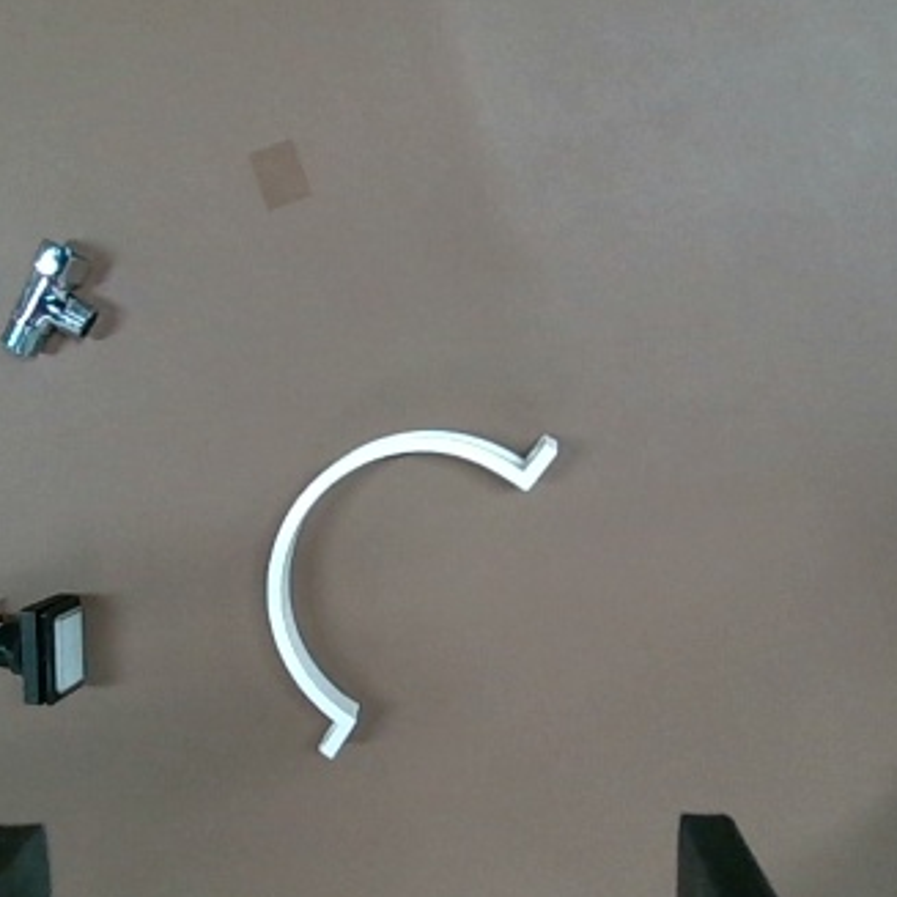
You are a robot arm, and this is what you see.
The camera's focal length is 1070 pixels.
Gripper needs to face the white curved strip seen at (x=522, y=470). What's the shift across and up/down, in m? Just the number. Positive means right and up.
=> [0.052, 0.015]
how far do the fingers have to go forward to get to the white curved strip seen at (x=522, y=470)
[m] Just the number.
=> 0.368
